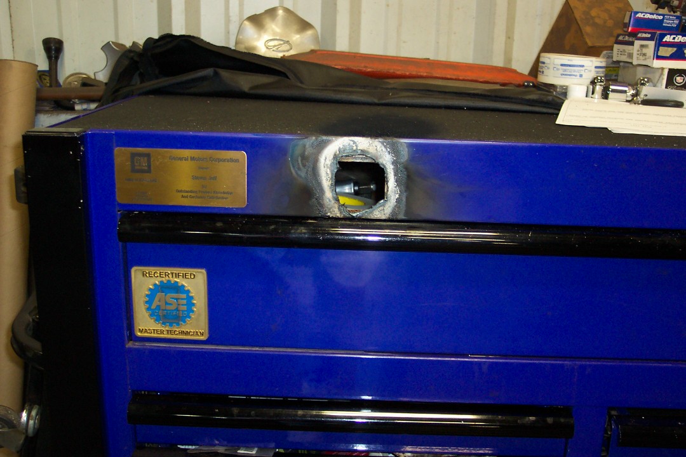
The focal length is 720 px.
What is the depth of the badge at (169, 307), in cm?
59.3
